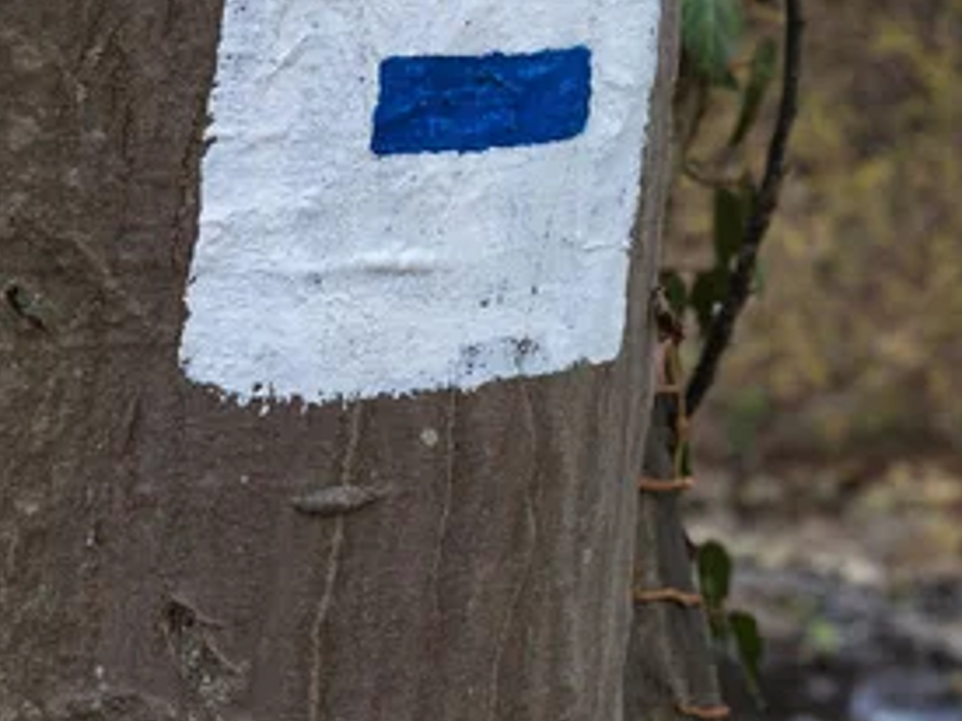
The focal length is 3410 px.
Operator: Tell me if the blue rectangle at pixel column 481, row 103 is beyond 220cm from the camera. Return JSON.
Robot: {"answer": false}
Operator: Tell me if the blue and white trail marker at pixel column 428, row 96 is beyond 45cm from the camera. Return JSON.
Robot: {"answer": true}
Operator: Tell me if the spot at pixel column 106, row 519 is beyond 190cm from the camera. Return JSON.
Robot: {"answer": false}
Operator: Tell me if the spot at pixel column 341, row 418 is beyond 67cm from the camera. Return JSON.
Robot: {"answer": true}
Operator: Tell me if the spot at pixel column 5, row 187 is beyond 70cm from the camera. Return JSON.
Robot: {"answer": true}
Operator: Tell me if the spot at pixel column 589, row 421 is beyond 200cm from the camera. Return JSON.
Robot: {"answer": false}
